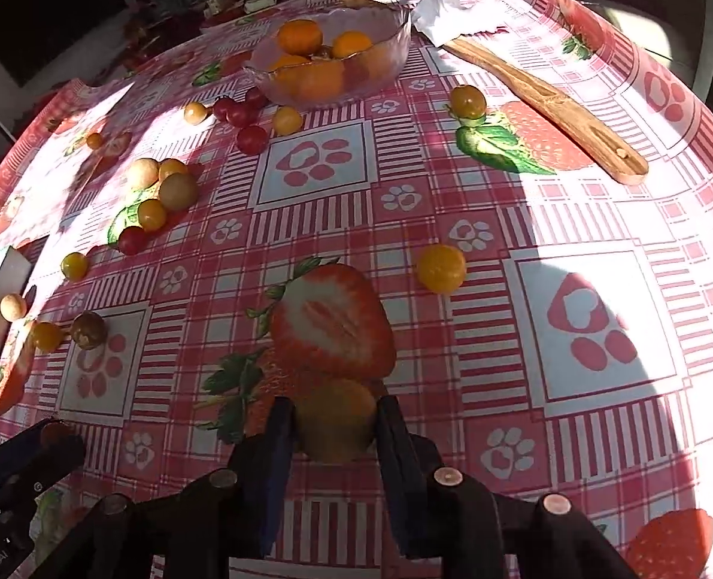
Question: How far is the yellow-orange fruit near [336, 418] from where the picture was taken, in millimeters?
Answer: about 103 mm

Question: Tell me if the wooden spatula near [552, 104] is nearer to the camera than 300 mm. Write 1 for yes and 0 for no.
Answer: 1

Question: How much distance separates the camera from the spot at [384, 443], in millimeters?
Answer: about 92 mm

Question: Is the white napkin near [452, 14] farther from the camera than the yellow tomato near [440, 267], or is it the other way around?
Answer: the white napkin

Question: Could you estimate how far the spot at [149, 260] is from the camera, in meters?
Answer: about 0.202 m

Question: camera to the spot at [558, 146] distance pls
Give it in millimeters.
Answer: about 179 mm

